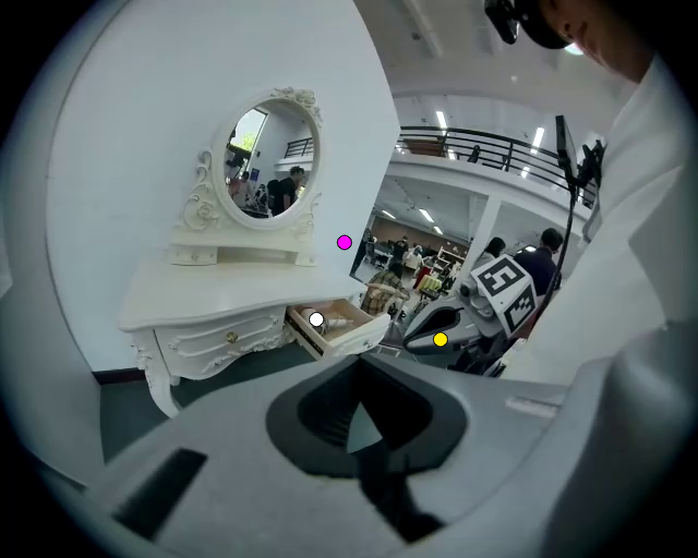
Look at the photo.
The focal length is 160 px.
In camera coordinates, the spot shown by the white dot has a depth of 61.0 cm.
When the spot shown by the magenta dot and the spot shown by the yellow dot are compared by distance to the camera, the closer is the spot shown by the yellow dot.
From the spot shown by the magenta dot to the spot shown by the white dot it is 84.8 cm.
